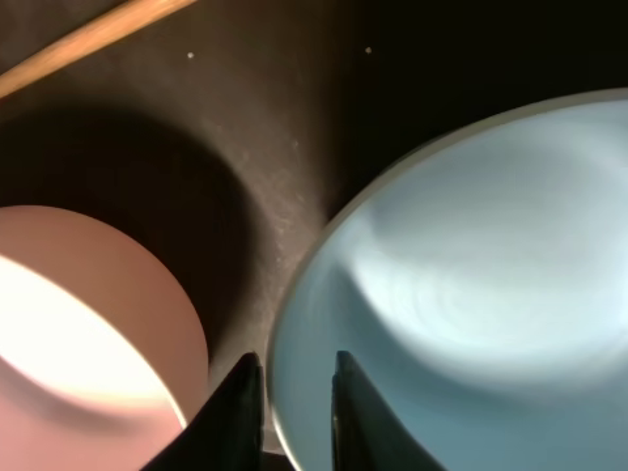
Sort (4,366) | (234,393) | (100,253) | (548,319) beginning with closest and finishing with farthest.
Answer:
(234,393) → (100,253) → (548,319) → (4,366)

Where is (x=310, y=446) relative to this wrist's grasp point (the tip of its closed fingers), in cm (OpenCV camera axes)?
(0.4, 1.6, 0.6)

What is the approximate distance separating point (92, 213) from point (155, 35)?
0.06m

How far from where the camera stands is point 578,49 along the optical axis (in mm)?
103

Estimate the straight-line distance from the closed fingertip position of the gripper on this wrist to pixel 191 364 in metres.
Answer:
0.03

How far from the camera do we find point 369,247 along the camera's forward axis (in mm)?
117

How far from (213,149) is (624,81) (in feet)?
0.34

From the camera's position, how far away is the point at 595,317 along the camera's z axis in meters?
0.12

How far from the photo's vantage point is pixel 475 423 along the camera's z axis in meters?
0.13

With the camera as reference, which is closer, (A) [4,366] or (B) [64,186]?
(B) [64,186]

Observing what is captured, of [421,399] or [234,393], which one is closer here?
[234,393]

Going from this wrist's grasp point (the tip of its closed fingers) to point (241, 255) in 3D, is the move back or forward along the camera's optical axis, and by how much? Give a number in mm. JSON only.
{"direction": "forward", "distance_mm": 37}

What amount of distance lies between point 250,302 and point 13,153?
8.6cm

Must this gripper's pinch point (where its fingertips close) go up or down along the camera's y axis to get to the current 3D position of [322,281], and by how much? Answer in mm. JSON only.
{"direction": "up", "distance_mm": 22}

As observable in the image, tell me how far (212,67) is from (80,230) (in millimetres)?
55

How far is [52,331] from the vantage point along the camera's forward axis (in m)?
0.15

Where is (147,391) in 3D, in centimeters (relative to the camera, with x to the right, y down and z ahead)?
(-6.3, 5.9, 15.5)

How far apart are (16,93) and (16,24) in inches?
0.73

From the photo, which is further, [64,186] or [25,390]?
[25,390]

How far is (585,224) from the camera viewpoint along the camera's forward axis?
0.363ft

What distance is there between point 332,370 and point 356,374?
3.3cm

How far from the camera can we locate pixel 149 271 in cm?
11.4

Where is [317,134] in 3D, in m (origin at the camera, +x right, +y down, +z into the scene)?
(0.001, -0.027, 0.115)

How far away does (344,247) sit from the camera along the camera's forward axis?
0.383 feet

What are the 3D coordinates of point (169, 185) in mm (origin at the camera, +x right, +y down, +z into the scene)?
(-43, -15, 124)

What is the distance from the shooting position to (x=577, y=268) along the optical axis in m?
0.12

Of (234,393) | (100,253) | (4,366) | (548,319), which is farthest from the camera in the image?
(4,366)
